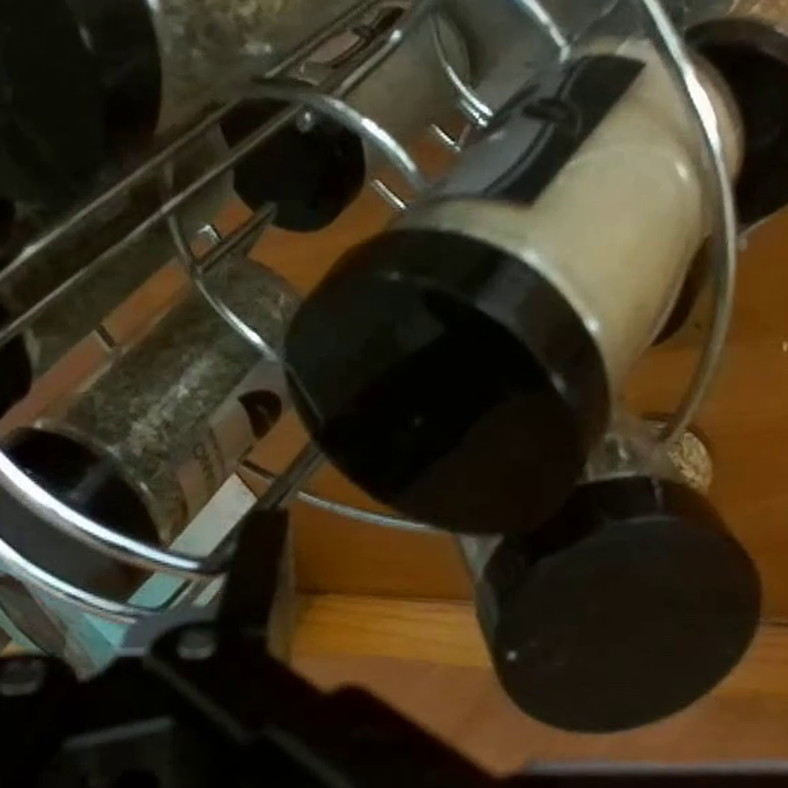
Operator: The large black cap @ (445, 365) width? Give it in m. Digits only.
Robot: 0.042
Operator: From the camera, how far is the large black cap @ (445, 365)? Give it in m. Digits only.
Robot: 0.125
